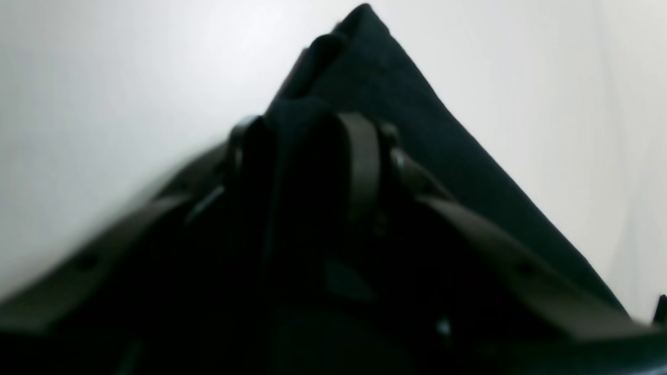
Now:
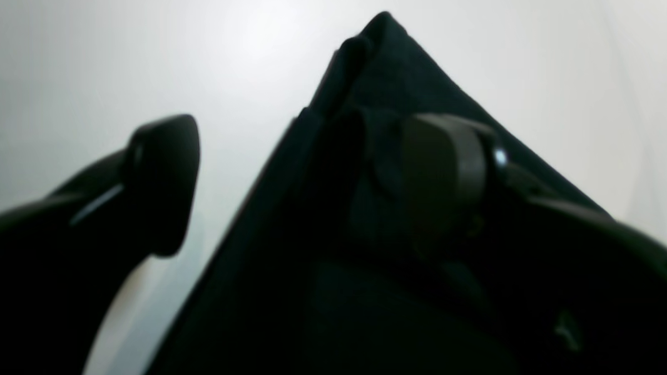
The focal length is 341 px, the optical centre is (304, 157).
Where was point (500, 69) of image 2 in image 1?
[507, 119]
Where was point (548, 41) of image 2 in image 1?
[554, 92]
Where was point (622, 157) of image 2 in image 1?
[609, 219]
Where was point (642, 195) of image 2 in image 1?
[623, 258]
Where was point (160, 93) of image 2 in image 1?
[107, 120]
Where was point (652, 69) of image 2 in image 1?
[643, 129]
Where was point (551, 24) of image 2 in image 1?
[558, 74]
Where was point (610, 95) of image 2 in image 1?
[604, 153]
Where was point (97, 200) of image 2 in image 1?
on the gripper
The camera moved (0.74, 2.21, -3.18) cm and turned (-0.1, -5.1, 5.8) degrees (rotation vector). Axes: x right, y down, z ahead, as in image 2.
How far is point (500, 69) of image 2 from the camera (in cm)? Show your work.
Same point in image 1: (507, 119)
Lens distortion: small
Without the rotation = (507, 119) rotated by (0.1, 5.1, -5.8) degrees = (545, 93)
Parallax in x = 545 − 500 = 45 px
Pixels from centre = 545 − 304 = 241 px
Depth = (focal length × move right − pixels from centre × move ahead) / parallax = (341 × 0.74 − 241 × (-3.18)) / 45 = (252.34 − (-766.38)) / 45 = 1018.72 / 45 = 22.6 cm
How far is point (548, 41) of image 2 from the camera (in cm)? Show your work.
Same point in image 1: (554, 92)
Lens distortion: small
Without the rotation = (554, 92) rotated by (0.1, 5.1, -5.8) degrees = (595, 58)
Parallax in x = 595 − 548 = 47 px
Pixels from centre = 595 − 304 = 291 px
Depth = (focal length × move right − pixels from centre × move ahead) / parallax = (341 × 0.74 − 291 × (-3.18)) / 47 = (252.34 − (-925.38)) / 47 = 1177.72 / 47 = 25.1 cm
